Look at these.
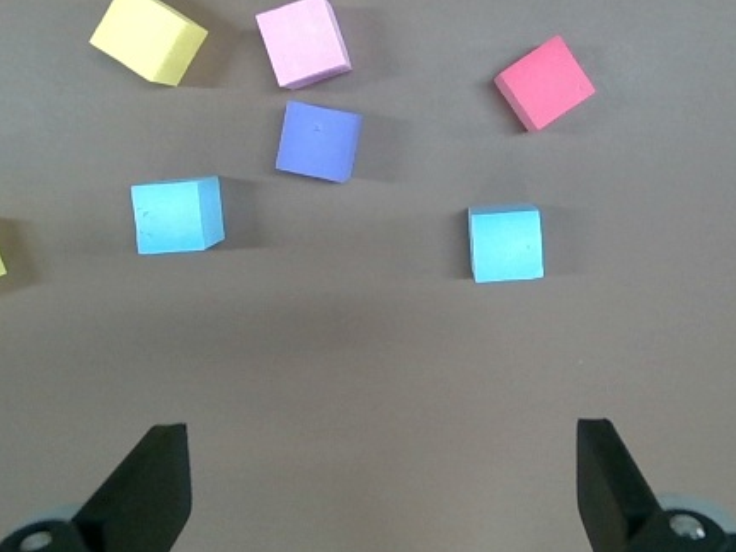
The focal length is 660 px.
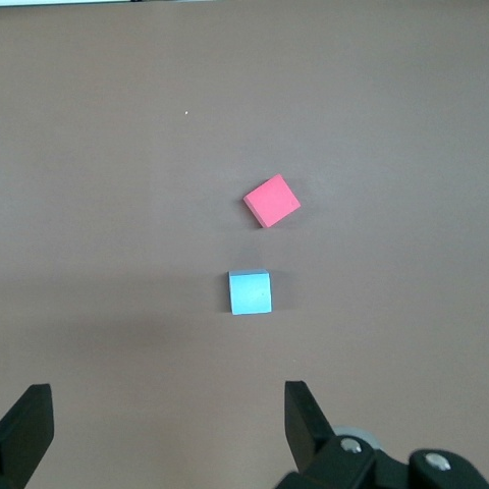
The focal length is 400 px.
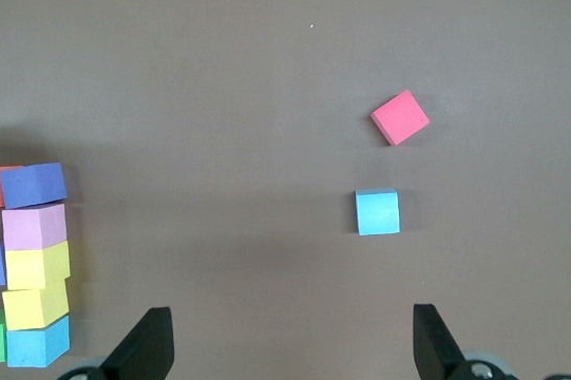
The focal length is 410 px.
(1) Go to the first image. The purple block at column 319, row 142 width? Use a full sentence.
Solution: The span of the purple block at column 319, row 142 from edge to edge is 2.6in.
